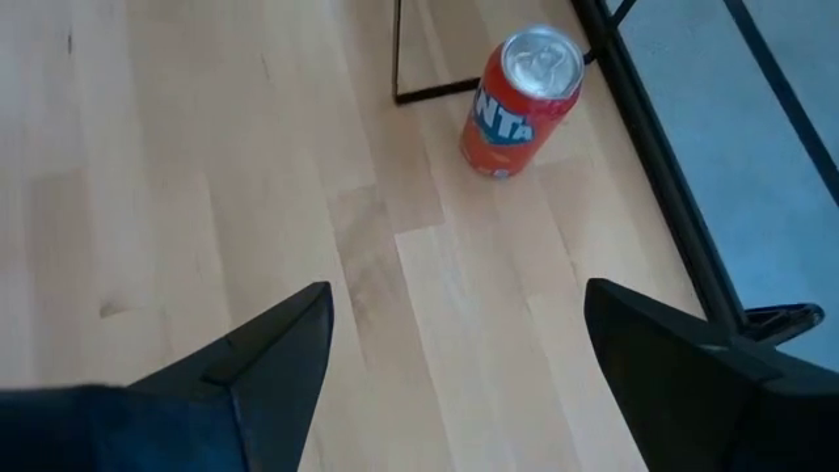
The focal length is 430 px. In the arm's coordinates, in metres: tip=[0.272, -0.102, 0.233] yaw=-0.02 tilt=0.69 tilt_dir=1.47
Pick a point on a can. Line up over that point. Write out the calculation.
Can: pixel (521, 100)
Where the gripper would land: (412, 357)
Offset right in the image ~ 0.062 m
Offset up in the image ~ 0.151 m
Image right, in the arm's axes = (cos(yaw), sin(yaw)) = (cos(-0.02), sin(-0.02)) = (1.000, -0.020)
Image up, in the arm's axes = (-sin(yaw), cos(yaw)) = (0.020, 1.000)
Move = offset right * image right + offset up * image up = 0.062 * (1.000, -0.020) + 0.151 * (0.020, 1.000) = (0.065, 0.150) m
Goal = tip + move = (0.272, -0.102) + (0.065, 0.150) = (0.337, 0.048) m
Length of the move = sqrt(0.065**2 + 0.150**2) = 0.163 m
Lined up before the move (within 0.02 m)? 0.163 >= 0.02, so no
